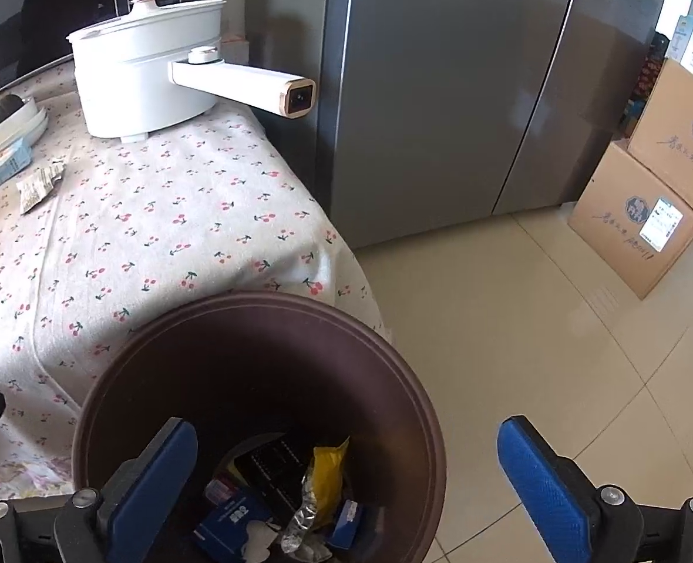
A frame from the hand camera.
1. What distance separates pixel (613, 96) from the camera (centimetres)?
63.4
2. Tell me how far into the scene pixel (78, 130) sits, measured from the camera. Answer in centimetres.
44.4
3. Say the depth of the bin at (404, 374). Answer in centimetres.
24.4
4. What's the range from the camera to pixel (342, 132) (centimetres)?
46.6
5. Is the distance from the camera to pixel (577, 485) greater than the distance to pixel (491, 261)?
No.
